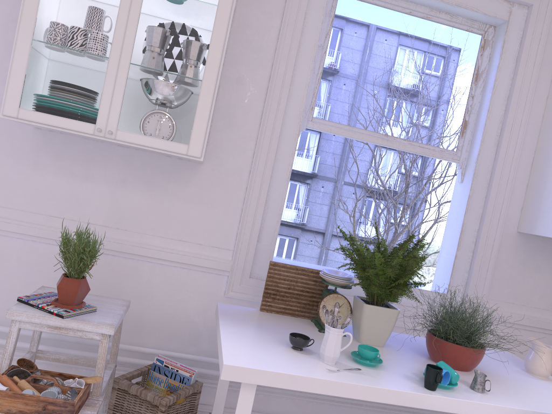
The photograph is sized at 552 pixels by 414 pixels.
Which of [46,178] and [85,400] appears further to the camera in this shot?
[46,178]

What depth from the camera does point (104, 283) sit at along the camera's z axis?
2.40m

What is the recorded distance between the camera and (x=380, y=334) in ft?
6.60

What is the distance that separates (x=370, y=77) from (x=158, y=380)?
1913mm

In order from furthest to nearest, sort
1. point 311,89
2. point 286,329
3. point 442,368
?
point 311,89
point 286,329
point 442,368

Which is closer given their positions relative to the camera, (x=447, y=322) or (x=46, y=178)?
(x=447, y=322)

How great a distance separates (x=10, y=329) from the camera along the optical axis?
1.81 metres

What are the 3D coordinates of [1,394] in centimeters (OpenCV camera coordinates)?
(-92, 63, 160)

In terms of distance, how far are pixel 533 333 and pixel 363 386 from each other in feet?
5.65

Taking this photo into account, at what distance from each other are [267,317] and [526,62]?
2002mm

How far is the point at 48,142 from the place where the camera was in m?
2.31

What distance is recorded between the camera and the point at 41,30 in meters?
1.91

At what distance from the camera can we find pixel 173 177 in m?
2.41

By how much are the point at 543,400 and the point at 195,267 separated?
5.29ft

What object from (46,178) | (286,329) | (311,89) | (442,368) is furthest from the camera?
(311,89)

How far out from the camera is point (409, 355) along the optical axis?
2.00m

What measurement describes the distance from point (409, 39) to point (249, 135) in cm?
109

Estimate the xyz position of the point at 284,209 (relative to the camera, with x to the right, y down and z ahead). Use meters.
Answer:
(0.10, 0.04, 5.90)

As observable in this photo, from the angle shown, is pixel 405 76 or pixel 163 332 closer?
pixel 163 332

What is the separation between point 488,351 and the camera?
2363 mm

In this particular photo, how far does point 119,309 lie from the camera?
2.07 meters

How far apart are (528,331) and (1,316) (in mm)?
2835

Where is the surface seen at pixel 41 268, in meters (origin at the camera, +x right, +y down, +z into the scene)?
(-1.15, 0.30, 2.35)
